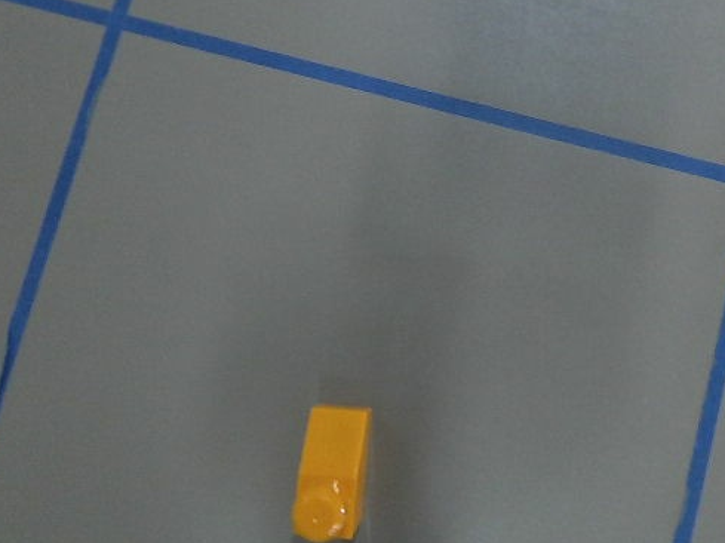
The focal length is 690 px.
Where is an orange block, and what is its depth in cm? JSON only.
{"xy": [331, 478], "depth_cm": 35.8}
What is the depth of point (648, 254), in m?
0.407
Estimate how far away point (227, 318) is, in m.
0.405
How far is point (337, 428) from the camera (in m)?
0.376
